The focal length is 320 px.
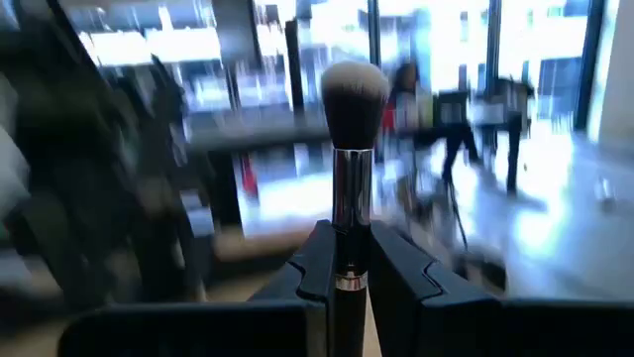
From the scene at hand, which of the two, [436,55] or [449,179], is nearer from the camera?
[449,179]

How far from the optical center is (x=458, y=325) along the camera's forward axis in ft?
0.158

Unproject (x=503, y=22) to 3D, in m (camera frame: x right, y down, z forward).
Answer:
(2.044, -1.785, 3.627)

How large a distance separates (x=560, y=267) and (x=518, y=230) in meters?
0.448

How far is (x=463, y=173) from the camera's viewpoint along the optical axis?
3.240 meters

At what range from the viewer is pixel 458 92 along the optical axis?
2.406 metres

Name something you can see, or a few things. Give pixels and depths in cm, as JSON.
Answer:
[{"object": "silver ferrule", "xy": [349, 283], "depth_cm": 9.9}, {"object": "makeup brush", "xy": [354, 94], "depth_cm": 8.8}]

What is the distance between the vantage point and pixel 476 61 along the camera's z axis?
3.686 metres

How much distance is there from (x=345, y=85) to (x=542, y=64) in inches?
190.00

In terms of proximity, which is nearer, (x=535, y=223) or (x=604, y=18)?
(x=535, y=223)

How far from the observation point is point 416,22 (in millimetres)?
3424

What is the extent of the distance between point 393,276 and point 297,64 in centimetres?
130.9

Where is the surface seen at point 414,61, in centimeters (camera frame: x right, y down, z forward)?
(96.7, -124.9, 341.7)

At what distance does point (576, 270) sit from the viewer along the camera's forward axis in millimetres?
1760

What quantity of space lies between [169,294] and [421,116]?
6.668ft

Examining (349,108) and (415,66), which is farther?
(415,66)

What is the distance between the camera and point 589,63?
155.71 inches

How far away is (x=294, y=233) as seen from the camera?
54.1 cm
